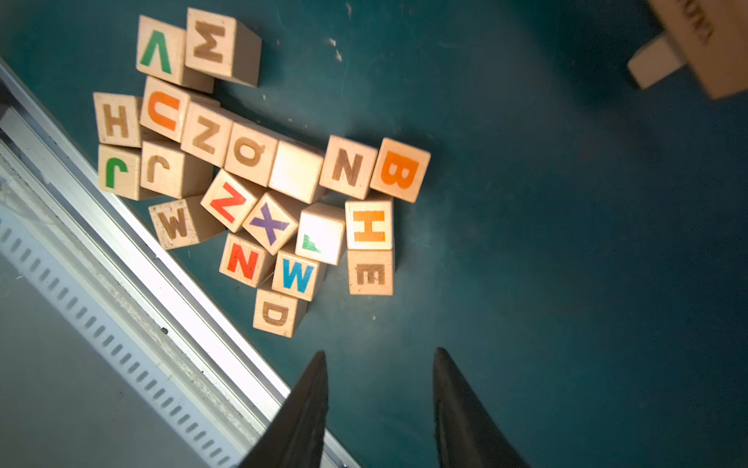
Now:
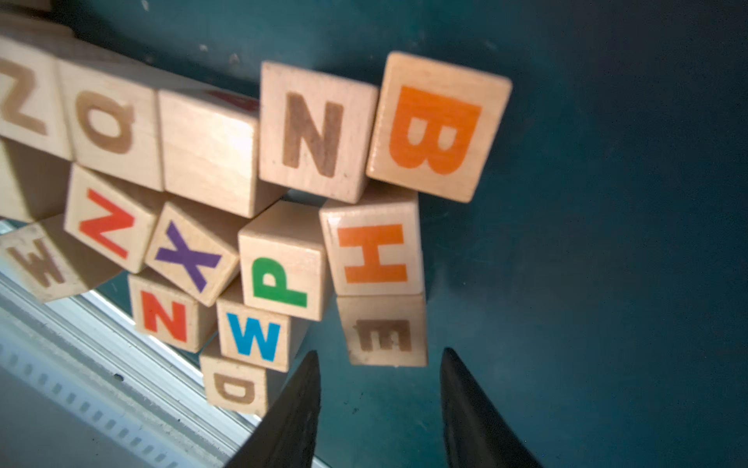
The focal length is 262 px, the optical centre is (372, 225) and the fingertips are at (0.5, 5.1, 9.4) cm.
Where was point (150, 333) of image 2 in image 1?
[229, 273]
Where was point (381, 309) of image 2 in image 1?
[370, 258]
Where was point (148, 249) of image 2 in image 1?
[247, 218]
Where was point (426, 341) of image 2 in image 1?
[393, 280]
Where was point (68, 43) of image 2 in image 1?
[226, 111]
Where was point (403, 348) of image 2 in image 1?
[380, 282]
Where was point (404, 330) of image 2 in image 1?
[381, 270]
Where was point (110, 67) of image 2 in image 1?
[252, 127]
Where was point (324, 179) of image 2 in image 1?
[350, 186]
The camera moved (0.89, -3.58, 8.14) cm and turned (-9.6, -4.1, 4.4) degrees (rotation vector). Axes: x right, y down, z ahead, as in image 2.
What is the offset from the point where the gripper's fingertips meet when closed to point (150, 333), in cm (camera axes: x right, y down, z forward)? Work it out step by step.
Same point in image 1: (229, 273)
Lens distortion: small
With the camera's turn undone = (229, 273) rotated by (9.6, 4.1, -4.4) degrees = (257, 237)
Parallax in x = 257 - 150 = 107 px
Pixels from centre = 257 - 372 = -115 px
Depth = (focal length * move right - pixels from centre * move ahead) / parallax = (262 * 0.89 - (-115) * 8.14) / 107 = (233.18 - (-936.1)) / 107 = 1169.28 / 107 = 10.9 cm
Right of the camera: about -9.2 cm
Down from the camera: about 4.2 cm
Offset = (right, down, depth) - fingertips = (-9.2, 4.2, 10.9) - (0.5, 5.1, 9.4) = (-9.7, -0.9, 1.5) cm
Is that point where the fingertips would close? no
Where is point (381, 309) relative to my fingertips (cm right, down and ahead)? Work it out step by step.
Same point in image 1: (370, 258)
Lens distortion: small
With the camera's turn undone = (370, 258) rotated by (9.6, 4.1, -4.4) degrees = (390, 213)
Parallax in y = 213 - 309 = -96 px
Pixels from centre = 213 - 225 = -12 px
Depth = (focal length * move down - pixels from centre * move ahead) / parallax = (262 * (-3.58) - (-12) * 8.14) / (-96) = (-937.96 - (-97.68)) / (-96) = -840.28 / (-96) = 8.8 cm
Right of the camera: about 0.3 cm
Down from the camera: about 2.6 cm
Offset = (right, down, depth) - fingertips = (0.3, 2.6, 8.8) - (0.5, 5.1, 9.4) = (-0.2, -2.5, -0.6) cm
Is that point where the fingertips would close? no
